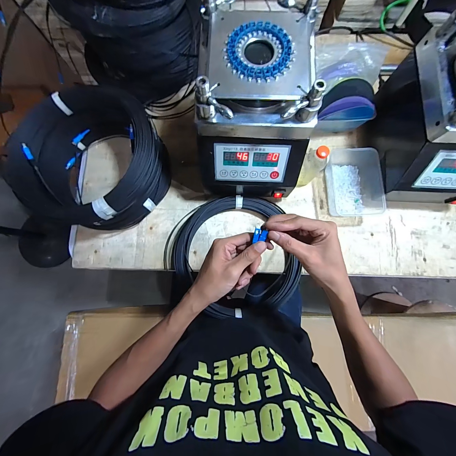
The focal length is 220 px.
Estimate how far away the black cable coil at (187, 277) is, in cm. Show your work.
Edges: (170, 262), (299, 262)
Actual size ≈ 32.8 cm
Size in pixels = 299 - 170 = 129 px
Distance = focal length * actual size / size in pixels = 220 * 32.8 / 129 = 55.9 cm
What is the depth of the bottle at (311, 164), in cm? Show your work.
Edges: (323, 145), (302, 186)
Actual size ≈ 11.6 cm
Size in pixels = sqrt((323 - 302)^2 + (186 - 145)^2) = 46 px
Distance = focal length * actual size / size in pixels = 220 * 11.6 / 46 = 55.5 cm
